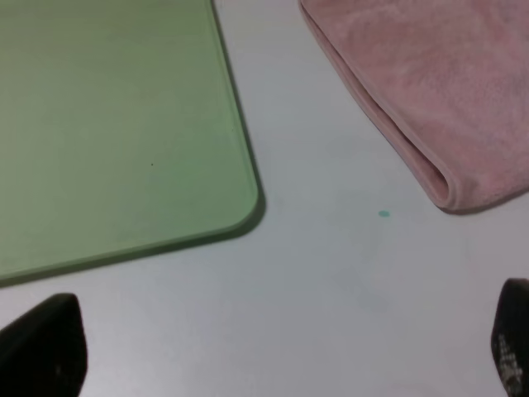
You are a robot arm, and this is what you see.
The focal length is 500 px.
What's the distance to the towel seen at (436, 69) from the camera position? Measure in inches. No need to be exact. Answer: 19 inches
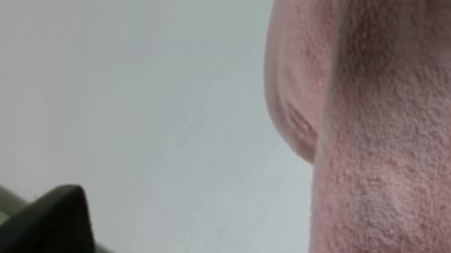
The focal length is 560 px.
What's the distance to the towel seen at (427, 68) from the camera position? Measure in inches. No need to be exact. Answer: 7 inches
